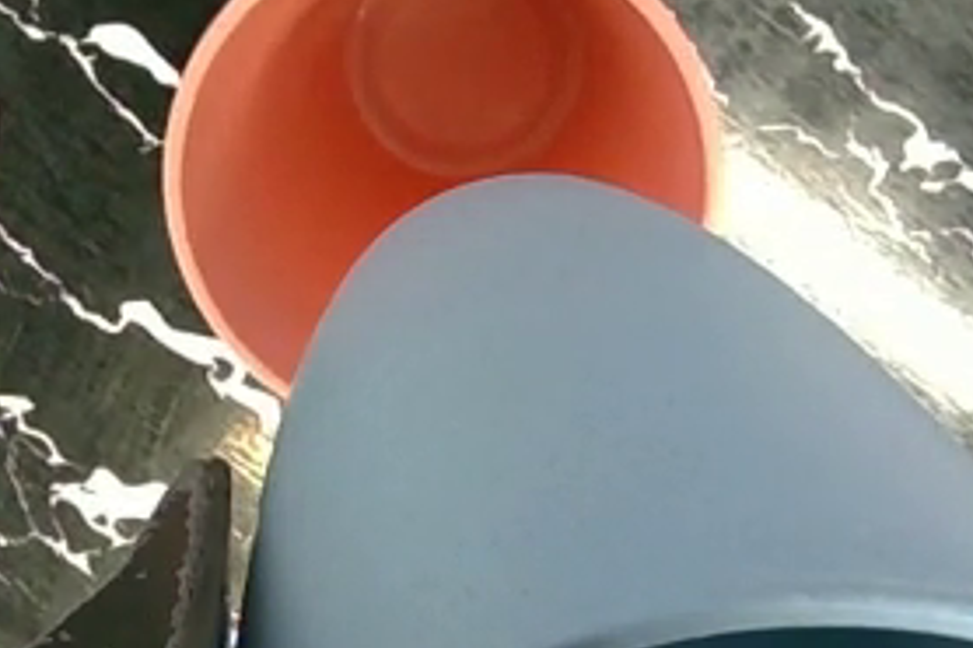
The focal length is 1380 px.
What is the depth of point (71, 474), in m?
0.390
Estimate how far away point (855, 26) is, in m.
0.319
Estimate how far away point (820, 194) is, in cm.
33.3
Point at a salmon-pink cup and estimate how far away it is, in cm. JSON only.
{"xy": [425, 50], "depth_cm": 32.6}
